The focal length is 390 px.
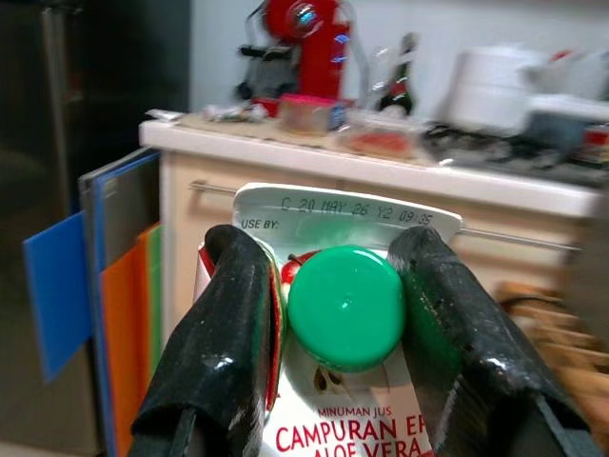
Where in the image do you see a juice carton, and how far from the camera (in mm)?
[347,287], 85 mm

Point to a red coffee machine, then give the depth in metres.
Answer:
(304, 43), 0.859 metres

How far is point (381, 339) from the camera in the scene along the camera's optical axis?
81mm

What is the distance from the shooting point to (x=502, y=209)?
587 mm

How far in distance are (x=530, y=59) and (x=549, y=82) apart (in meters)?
0.083

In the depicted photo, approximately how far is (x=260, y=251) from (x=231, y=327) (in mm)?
30

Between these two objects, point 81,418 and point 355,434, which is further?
point 81,418

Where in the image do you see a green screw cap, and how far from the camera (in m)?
[344,307], 0.084 m

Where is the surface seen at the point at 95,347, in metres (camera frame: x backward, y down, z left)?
(-0.674, 0.220, 0.368)

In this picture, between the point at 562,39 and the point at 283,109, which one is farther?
the point at 562,39

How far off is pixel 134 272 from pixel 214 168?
0.247 metres

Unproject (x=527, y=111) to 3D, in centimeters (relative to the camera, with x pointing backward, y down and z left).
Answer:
(-84.9, -25.0, -50.2)

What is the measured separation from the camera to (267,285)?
8.1cm

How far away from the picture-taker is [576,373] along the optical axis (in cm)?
40.9

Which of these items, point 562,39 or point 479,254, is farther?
point 562,39

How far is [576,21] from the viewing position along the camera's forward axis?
0.912m

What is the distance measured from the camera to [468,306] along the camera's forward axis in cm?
6.5

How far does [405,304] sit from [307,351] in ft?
0.079

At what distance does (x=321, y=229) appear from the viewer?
0.107m

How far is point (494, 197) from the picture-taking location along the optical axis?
573mm
